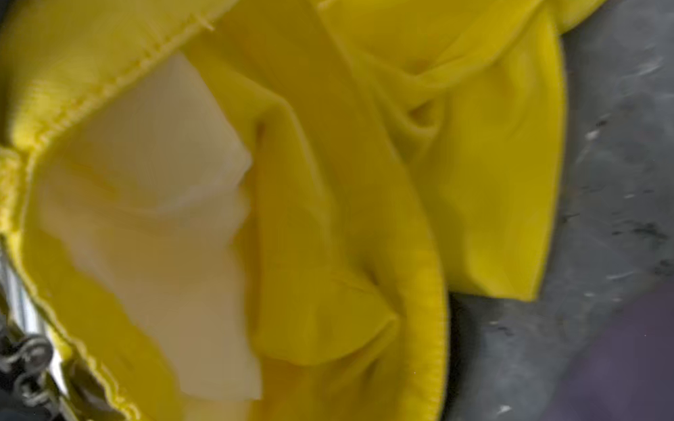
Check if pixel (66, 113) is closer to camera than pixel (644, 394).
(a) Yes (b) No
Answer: a
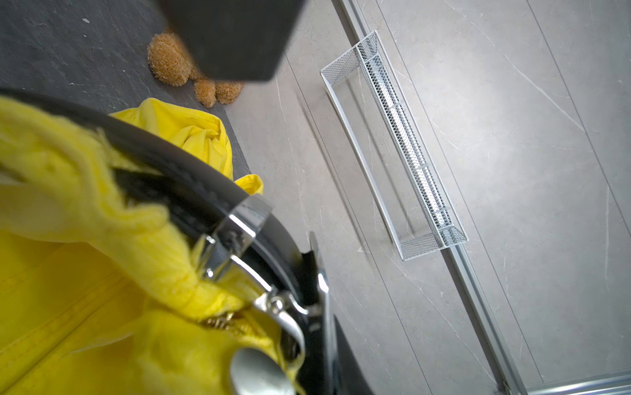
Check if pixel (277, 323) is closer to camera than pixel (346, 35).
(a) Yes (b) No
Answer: a
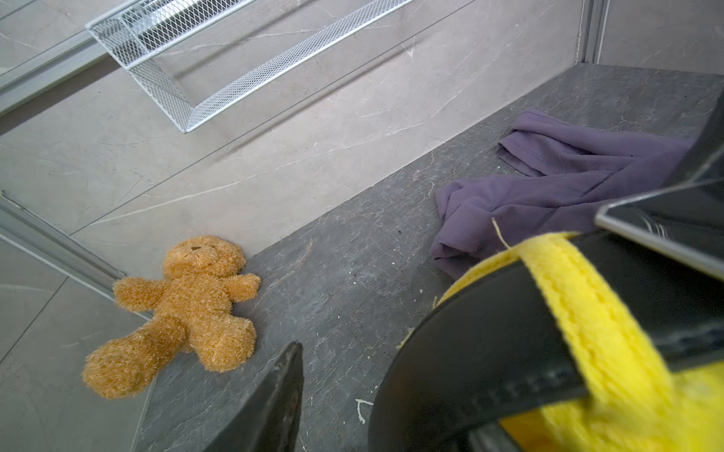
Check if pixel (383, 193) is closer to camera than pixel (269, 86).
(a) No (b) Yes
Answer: a
